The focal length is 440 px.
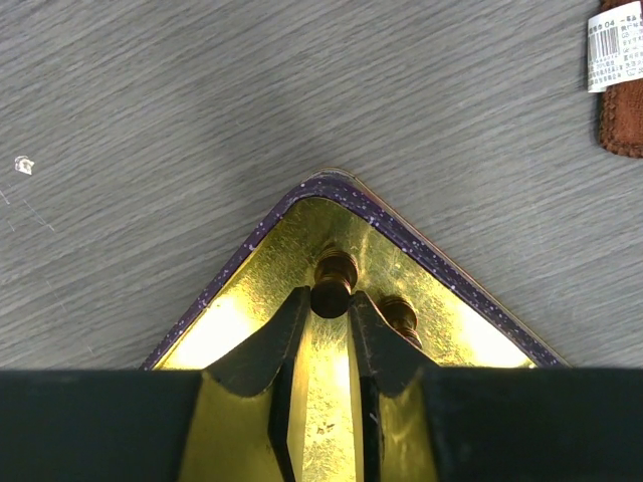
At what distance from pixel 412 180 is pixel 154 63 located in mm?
106

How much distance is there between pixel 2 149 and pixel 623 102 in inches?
9.24

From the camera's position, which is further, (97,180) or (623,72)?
(97,180)

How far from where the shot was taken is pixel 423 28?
0.153m

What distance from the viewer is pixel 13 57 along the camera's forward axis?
166mm

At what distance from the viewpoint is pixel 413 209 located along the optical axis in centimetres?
16.9

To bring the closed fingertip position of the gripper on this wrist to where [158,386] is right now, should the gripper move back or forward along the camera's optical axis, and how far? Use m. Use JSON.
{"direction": "back", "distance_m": 0.116}

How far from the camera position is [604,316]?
17.4 cm

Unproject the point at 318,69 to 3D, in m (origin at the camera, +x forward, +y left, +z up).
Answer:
(0.159, 0.001, 0.062)

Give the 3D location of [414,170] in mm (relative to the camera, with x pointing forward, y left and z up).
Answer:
(165, -36, 27)

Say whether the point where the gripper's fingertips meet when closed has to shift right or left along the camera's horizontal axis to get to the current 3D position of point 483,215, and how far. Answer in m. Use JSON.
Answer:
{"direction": "right", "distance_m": 0.061}

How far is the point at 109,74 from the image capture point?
16.5 cm

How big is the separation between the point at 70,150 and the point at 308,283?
4.22 inches

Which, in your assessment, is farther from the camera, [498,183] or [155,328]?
[155,328]

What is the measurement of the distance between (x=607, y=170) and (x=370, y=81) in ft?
0.314

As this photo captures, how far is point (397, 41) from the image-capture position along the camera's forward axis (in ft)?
0.508

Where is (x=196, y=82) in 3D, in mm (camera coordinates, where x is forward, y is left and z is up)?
(163, 46, 59)

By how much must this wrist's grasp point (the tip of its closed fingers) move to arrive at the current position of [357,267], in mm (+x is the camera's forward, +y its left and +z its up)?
(18, -12, 10)

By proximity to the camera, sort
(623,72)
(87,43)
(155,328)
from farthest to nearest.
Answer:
1. (155,328)
2. (87,43)
3. (623,72)

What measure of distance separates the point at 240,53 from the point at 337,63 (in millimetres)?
35

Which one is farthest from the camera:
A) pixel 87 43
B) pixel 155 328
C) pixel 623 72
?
pixel 155 328

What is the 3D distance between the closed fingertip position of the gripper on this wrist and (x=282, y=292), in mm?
31

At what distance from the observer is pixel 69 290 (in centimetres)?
18.8

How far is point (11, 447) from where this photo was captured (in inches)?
1.22

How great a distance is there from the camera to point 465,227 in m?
0.169

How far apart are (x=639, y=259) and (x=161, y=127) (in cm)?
19.5

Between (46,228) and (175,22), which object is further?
(46,228)
